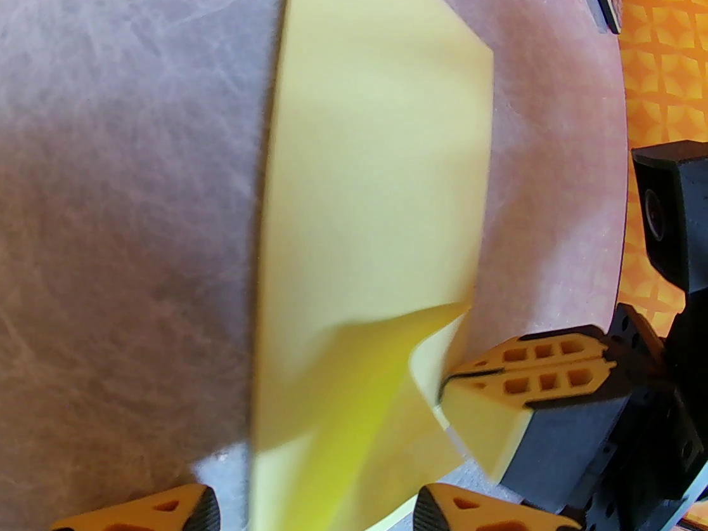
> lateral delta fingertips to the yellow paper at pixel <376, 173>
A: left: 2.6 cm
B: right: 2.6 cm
B
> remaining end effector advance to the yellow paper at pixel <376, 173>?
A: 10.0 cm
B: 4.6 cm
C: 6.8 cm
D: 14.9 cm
B
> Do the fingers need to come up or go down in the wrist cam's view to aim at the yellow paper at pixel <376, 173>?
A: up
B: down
A
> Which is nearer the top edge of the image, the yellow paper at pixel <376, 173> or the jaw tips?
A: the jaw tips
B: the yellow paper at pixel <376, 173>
B
